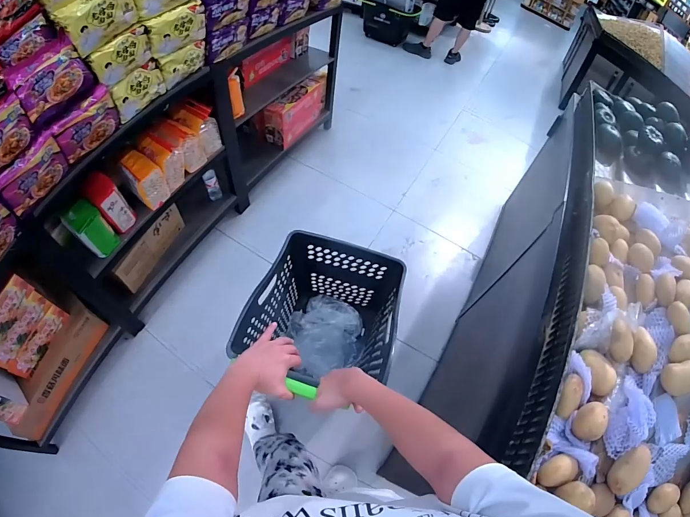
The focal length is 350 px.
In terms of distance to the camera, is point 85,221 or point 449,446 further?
point 85,221

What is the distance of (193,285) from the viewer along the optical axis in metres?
1.513

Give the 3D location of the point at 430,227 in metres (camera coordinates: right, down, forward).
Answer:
(0.440, -0.159, 1.776)

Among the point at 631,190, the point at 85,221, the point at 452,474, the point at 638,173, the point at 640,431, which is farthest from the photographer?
the point at 85,221

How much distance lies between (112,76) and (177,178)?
49.4 centimetres

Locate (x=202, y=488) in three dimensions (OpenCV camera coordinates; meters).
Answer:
(-0.133, 0.210, 0.253)

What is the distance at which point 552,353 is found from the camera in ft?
1.830

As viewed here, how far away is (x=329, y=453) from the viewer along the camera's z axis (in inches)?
48.05

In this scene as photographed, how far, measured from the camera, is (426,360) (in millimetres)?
1398

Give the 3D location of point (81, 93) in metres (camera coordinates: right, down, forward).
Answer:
(-0.685, -0.429, 0.642)

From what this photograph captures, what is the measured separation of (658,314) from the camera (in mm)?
494

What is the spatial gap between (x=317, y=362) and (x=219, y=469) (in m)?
0.934

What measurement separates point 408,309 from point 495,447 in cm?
103.4

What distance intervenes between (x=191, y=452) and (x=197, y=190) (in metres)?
1.470

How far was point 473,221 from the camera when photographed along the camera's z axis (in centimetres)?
184.6

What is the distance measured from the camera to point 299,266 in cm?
121.0

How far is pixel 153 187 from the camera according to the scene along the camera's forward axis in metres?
1.080

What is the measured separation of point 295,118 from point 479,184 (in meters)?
1.128

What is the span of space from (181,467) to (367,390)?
275 mm

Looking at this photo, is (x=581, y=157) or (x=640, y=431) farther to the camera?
(x=581, y=157)

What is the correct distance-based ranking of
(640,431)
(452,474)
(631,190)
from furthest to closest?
(631,190) → (640,431) → (452,474)

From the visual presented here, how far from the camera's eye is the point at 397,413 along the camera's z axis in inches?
15.88

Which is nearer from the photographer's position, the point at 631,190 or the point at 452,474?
the point at 452,474
